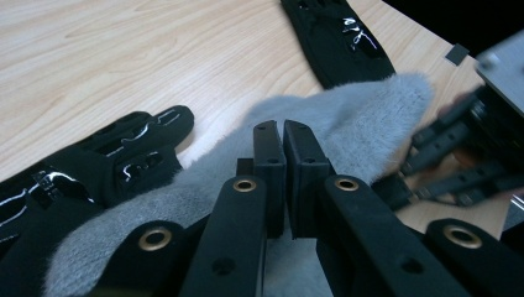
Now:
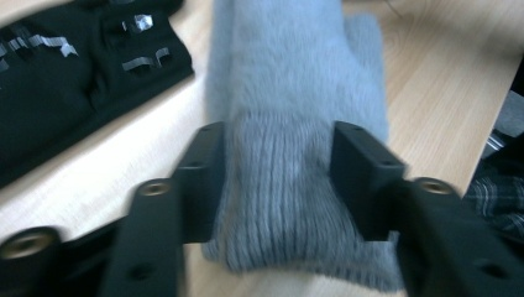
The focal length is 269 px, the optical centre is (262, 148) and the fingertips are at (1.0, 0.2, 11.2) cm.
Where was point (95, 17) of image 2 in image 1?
[109, 160]
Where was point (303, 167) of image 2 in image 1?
out of view
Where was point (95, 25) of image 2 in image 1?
[109, 167]
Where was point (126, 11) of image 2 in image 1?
[138, 150]
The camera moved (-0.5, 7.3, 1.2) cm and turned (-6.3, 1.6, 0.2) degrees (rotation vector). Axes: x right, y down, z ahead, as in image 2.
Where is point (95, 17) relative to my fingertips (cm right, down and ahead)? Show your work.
In image 1: (109, 160)
Lens distortion: small
Corrected for the turn = (109, 160) rotated by (6.3, -1.6, -0.2) degrees = (99, 131)
Disparity in y = 131 - 17 = 114 px
Pixels from centre = 131 - 148 = -17 px
Depth = (focal length * move down - pixels from centre * move ahead) / disparity = (269 * 7.3 - (-17) * 1.2) / 114 = (1963.7 - (-20.4)) / 114 = 1984.1 / 114 = 17.4 cm
Right of the camera = (x - centre x) * depth / focal length = (95 - 262) * 17.4 / 269 = -10.8 cm
Down from the camera = (y - centre y) * depth / focal length = (17 - 148) * 17.4 / 269 = -8.5 cm
Offset = (right, down, depth) - fingertips = (-10.8, -8.5, 17.4) - (1.0, 0.2, 11.2) = (-11.8, -8.7, 6.2) cm
Would closing now pinch that exact spot? no
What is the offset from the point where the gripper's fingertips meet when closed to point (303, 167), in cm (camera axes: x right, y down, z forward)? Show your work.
In image 1: out of view, so can't triangulate
Depth by eye ~ 12.4 cm
Right of the camera = (x - centre x) * depth / focal length = (303 - 262) * 12.4 / 269 = 1.9 cm
Down from the camera = (y - centre y) * depth / focal length = (167 - 148) * 12.4 / 269 = 0.9 cm
Offset = (right, down, depth) - fingertips = (1.9, 0.9, 12.4) - (1.0, 0.2, 11.2) = (0.9, 0.7, 1.2) cm
Would closing now pinch that exact spot? maybe
